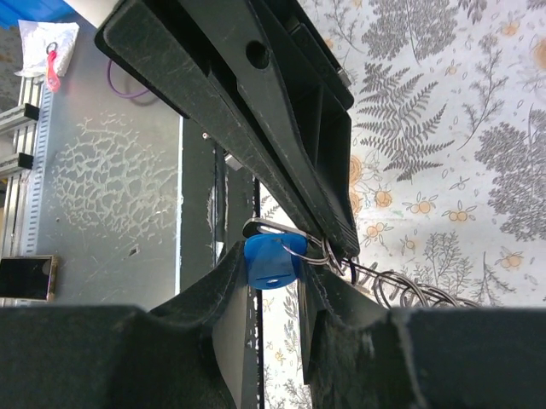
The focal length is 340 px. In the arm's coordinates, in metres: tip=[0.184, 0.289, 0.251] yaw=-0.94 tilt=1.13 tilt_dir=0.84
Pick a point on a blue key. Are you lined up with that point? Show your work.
Blue key: at (271, 267)
Spot straight below the gripper: (368, 266)
Gap right in the picture ~ 0.009 m, ignoring height (the point only appears left of the landing spot because of the viewpoint)
Gap up in the picture ~ -0.009 m
Picture right, in the arm's axes = (cos(yaw), sin(yaw)) = (cos(-0.94), sin(-0.94)) = (0.590, -0.808)
Picture up, in the arm's axes = (-sin(yaw), cos(yaw)) = (0.808, 0.590)
Move = gap right * picture right + gap up * picture up = 0.009 * (0.590, -0.808) + (-0.009) * (0.808, 0.590) = (-0.002, -0.013) m
Target = tip + move = (0.184, 0.289) + (-0.002, -0.013) = (0.182, 0.276) m
Length of the move = sqrt((-0.002)**2 + (-0.013)**2) = 0.013 m
Lined up (within 0.02 m)? 0.013 < 0.02, so yes
